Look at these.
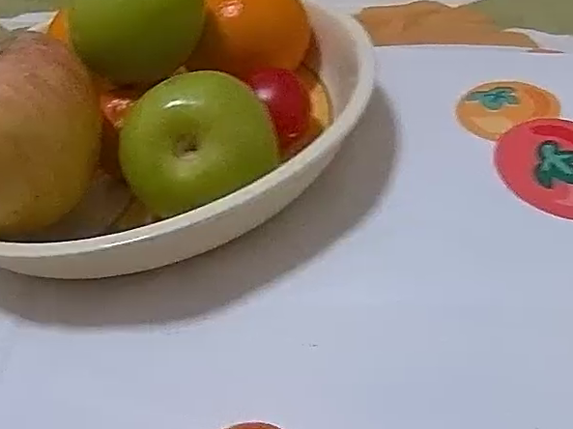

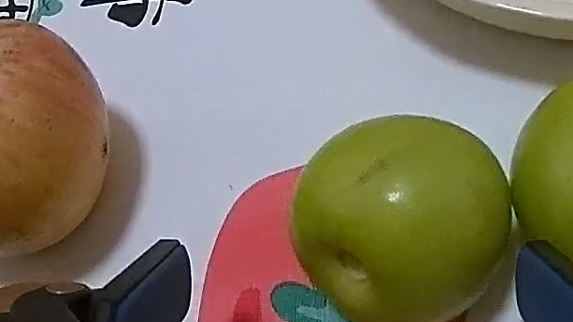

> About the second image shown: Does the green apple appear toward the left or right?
right
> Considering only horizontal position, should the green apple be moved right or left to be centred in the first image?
right
